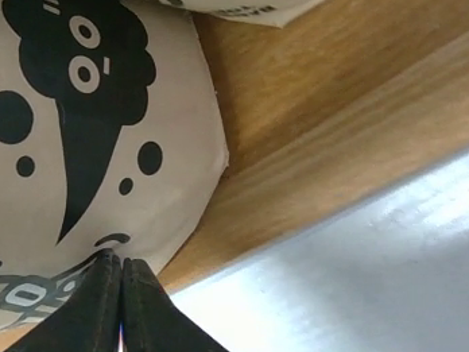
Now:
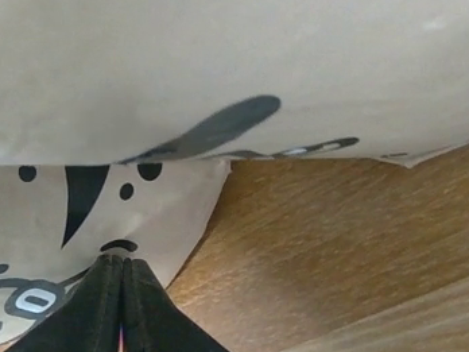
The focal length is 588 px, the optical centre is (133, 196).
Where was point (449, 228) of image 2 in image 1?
[312, 81]
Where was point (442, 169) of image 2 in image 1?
[308, 30]
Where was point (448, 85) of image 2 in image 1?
out of view
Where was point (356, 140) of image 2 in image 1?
out of view
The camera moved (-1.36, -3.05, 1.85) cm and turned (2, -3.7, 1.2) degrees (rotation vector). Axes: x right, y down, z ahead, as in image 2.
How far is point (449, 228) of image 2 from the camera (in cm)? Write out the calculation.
Same point in image 1: (312, 81)
Lens distortion: small
Without the rotation = (312, 81) rotated by (-2, 3.7, -1.2) degrees = (351, 96)
Parallax in y = 96 − 228 = -132 px
Pixels from centre = 96 − 196 = -100 px
Depth = (focal length × move down − pixels from centre × move ahead) ÷ parallax = (588 × (-3.05) − (-100) × 1.85) ÷ (-132) = (-1793.4 − (-185)) ÷ (-132) = -1608.4 ÷ (-132) = 12.2 cm
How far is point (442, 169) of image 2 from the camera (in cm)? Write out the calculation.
Same point in image 1: (308, 30)
Lens distortion: small
Without the rotation = (308, 30) rotated by (-2, 3.7, -1.2) degrees = (345, 45)
Parallax in y = 45 − 169 = -124 px
Pixels from centre = 45 − 196 = -151 px
Depth = (focal length × move down − pixels from centre × move ahead) ÷ parallax = (588 × (-3.05) − (-151) × 1.85) ÷ (-124) = (-1793.4 − (-279.35)) ÷ (-124) = -1514.05 ÷ (-124) = 12.2 cm
